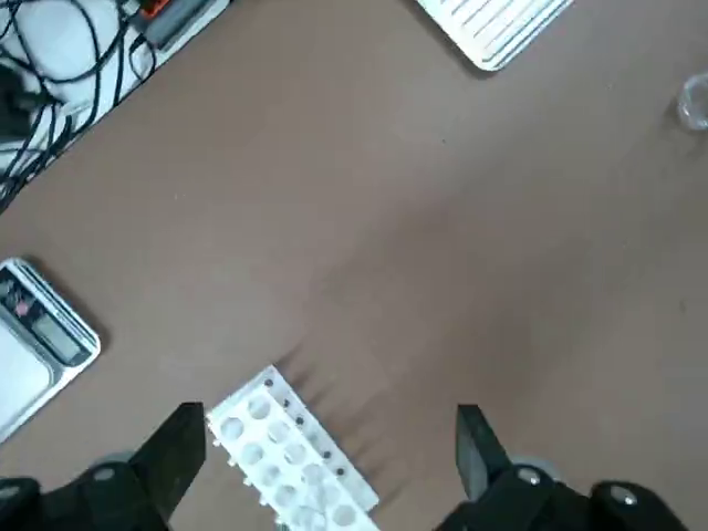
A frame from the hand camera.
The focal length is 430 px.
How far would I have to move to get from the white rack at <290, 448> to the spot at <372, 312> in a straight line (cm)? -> Approximately 18.7 centimeters.
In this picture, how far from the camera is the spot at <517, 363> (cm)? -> Close to 55.9 centimeters.
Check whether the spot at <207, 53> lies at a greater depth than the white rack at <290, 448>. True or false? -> True
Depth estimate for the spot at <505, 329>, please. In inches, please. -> 21.9 inches from the camera.
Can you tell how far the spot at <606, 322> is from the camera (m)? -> Looks like 0.569 meters.
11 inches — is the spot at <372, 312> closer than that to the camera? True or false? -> False
